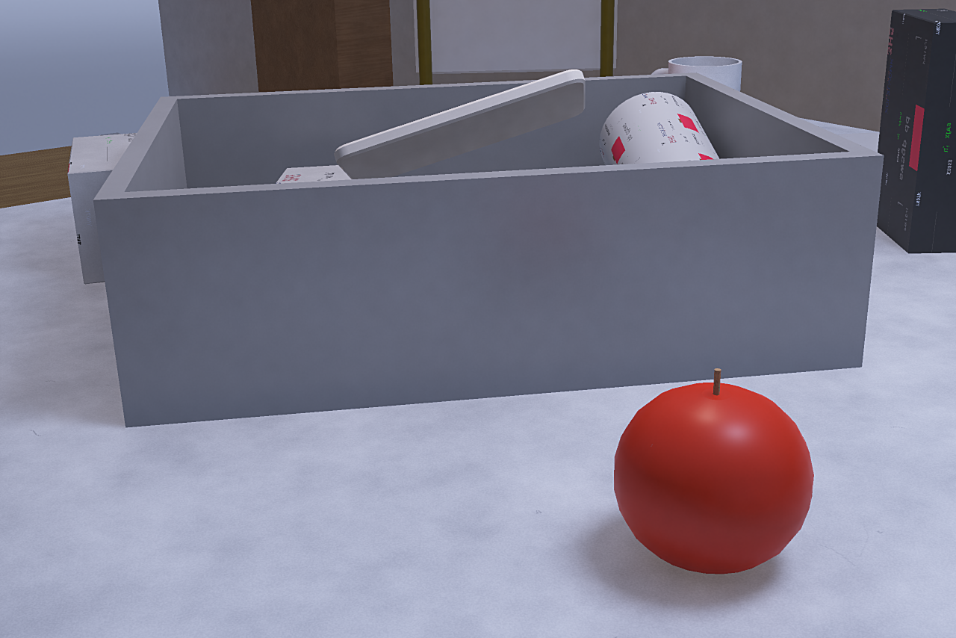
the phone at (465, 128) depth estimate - 0.662 meters.
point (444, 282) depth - 0.588 meters.
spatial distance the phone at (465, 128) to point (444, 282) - 0.118 meters.
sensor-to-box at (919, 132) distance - 0.807 meters.
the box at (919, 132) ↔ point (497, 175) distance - 0.384 meters.
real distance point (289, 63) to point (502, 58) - 1.214 meters.
